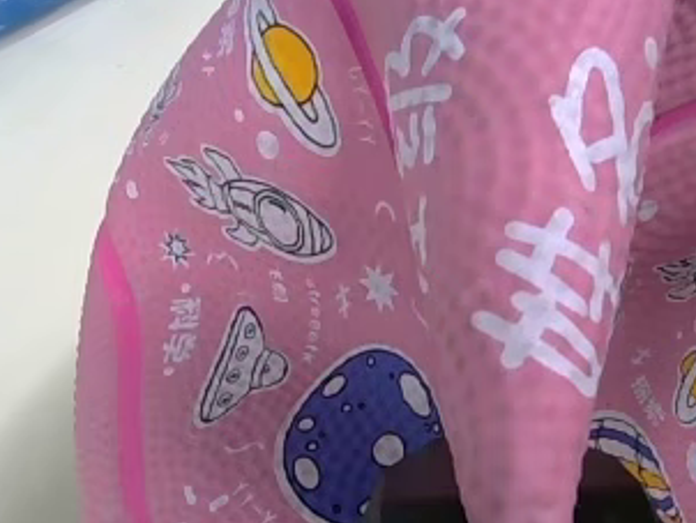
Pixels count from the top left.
- the pink swim cap at (540,517) camera distance: 6.0 centimetres
- the spot at (561,411) / the pink swim cap at (540,517) distance: 0.7 centimetres
- greater camera distance (the spot at (38,42), the spot at (561,411)): The spot at (38,42)
- sensor-to-spot at (243,215) distance: 12.9 centimetres
- lens-to-spot at (531,236) distance: 6.4 centimetres
